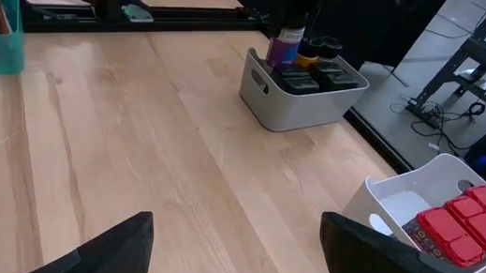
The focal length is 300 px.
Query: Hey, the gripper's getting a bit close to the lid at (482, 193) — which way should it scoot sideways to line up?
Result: right
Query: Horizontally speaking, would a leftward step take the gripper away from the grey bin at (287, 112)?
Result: yes
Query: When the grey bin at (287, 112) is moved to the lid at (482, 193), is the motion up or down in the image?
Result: down
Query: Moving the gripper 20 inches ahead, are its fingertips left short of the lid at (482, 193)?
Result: no
